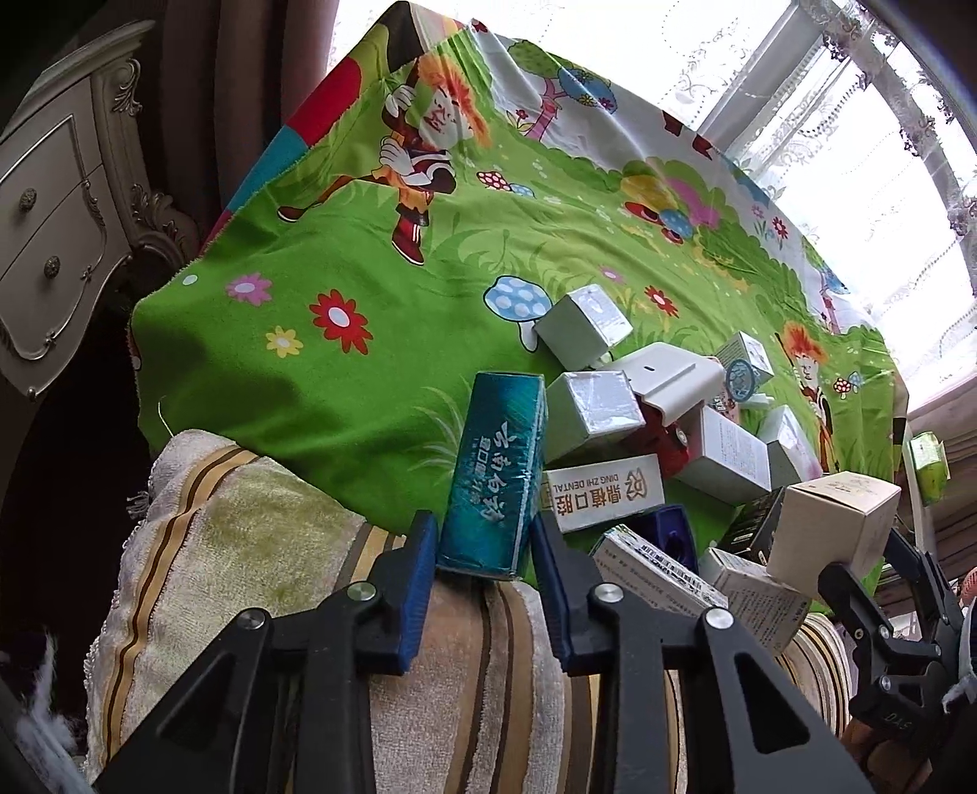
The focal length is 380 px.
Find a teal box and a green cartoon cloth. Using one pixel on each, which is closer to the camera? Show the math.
Teal box: pixel (498, 470), depth ≈ 12.2 cm
Green cartoon cloth: pixel (342, 232), depth ≈ 18.2 cm
Comparison: 12.2 < 18.2
Answer: teal box
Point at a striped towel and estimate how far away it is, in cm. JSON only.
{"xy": [256, 538], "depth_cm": 9.6}
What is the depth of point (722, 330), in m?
0.337
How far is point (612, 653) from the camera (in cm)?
6.1
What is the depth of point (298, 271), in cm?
16.2
